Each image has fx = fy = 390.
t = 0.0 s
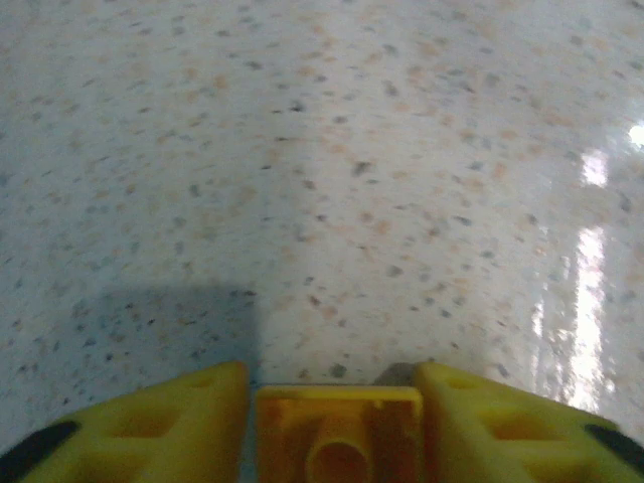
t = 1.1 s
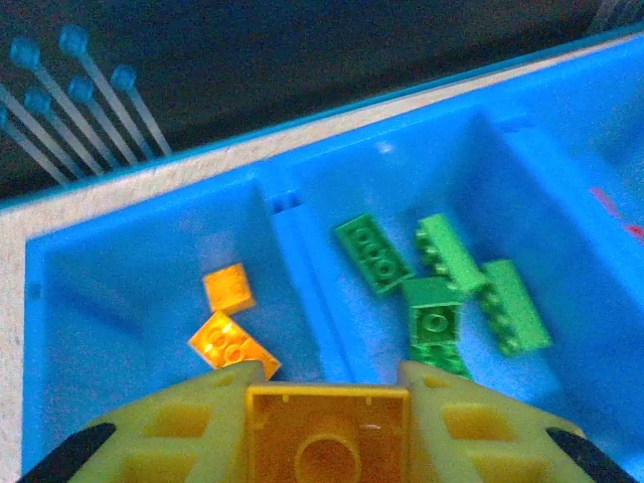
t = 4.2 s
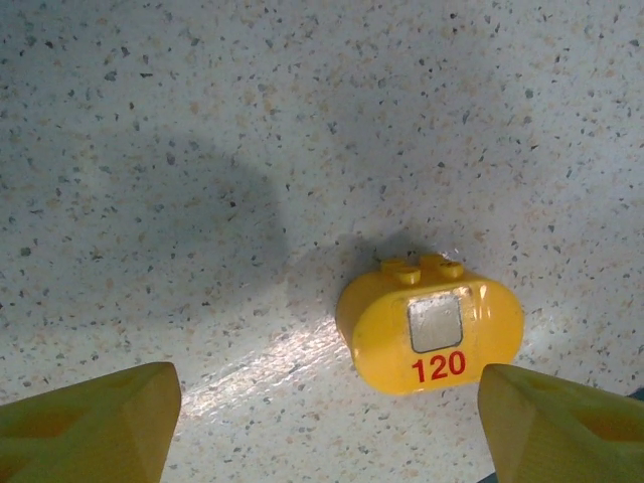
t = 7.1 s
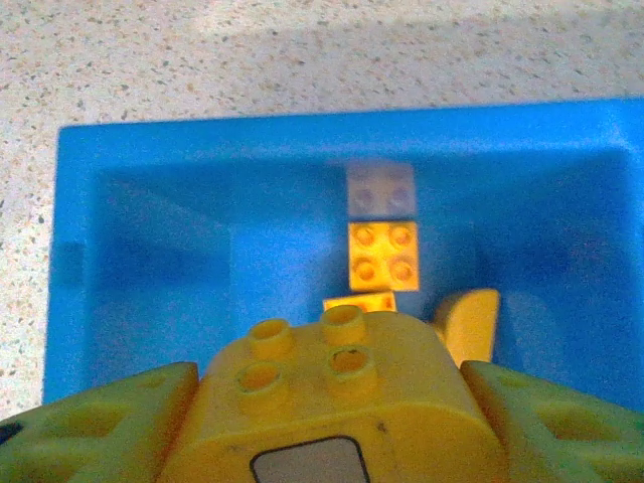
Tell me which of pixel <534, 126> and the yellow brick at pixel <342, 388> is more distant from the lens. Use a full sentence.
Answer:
Between pixel <534, 126> and the yellow brick at pixel <342, 388>, the object deeper in the scene is pixel <534, 126>.
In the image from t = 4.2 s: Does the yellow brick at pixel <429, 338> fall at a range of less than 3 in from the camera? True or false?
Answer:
false
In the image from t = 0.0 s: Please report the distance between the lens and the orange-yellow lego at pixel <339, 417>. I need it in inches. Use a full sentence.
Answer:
From where the picture was taken, the orange-yellow lego at pixel <339, 417> is about 3.2 in away.
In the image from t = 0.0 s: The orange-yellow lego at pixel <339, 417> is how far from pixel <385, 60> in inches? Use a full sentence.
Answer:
Pixel <385, 60> and the orange-yellow lego at pixel <339, 417> are 3.3 in apart.
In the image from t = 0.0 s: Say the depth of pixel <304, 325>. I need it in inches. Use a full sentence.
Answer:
Pixel <304, 325> lies at roughly 3.8 in from the camera.
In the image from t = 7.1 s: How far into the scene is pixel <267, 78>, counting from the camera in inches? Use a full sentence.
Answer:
Measured from the camera, pixel <267, 78> is 8.5 in away.
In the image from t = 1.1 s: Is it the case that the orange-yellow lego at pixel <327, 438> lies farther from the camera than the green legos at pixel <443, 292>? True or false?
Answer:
false
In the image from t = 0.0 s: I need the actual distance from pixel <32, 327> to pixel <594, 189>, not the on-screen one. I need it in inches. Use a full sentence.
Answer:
In the real scene, pixel <32, 327> and pixel <594, 189> are separated by 5.9 in, point to point.
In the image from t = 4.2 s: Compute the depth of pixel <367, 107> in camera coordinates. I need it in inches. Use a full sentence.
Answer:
In camera coordinates, pixel <367, 107> has a depth of 5.9 in.
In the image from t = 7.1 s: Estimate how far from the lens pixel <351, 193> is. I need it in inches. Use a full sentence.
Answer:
Along the camera's viewing axis, pixel <351, 193> is 5.4 in out.
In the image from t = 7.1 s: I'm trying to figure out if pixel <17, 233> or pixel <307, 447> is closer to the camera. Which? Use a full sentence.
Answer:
Pixel <17, 233> and pixel <307, 447> differ in depth, and the closer of them is pixel <307, 447>.
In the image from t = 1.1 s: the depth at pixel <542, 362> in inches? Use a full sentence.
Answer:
The distance between the lens and pixel <542, 362> is 10.9 in.
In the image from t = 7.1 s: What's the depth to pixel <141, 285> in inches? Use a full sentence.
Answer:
The range from the camera to pixel <141, 285> is 5.1 in.
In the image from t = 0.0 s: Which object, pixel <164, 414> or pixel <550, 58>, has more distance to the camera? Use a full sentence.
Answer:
Depth comparison of pixel <164, 414> and pixel <550, 58>: the farther is pixel <550, 58>.
